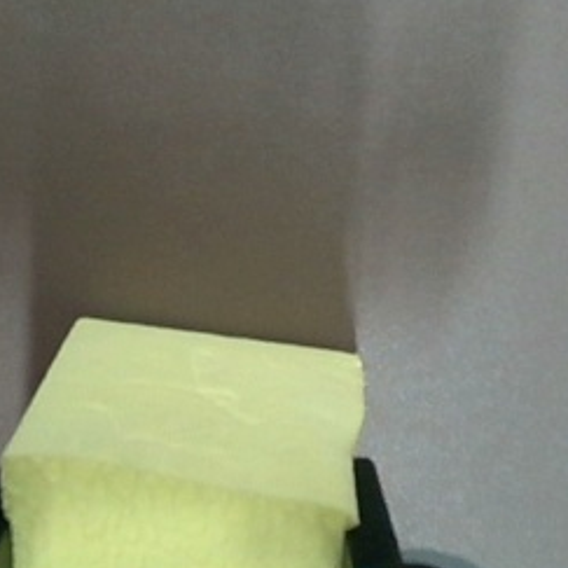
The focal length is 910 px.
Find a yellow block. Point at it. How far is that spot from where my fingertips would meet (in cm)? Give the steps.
Where the fingertips would meet: at (189, 534), depth ≈ 16.4 cm
Yellow block: at (178, 463), depth ≈ 13.4 cm
Ahead = object depth − fingertip depth = 13.4 − 16.4 = -3.0 cm
Right of the fingertips ≈ 0.0 cm
Down from the fingertips ≈ -2.2 cm
Total distance = √(ahead² + right² + down²) = √((-3.0)² + 0.0² + (-2.2)²) = 3.7 cm
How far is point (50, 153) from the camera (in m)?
0.187
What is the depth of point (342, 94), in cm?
18.2
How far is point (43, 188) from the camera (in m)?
0.188
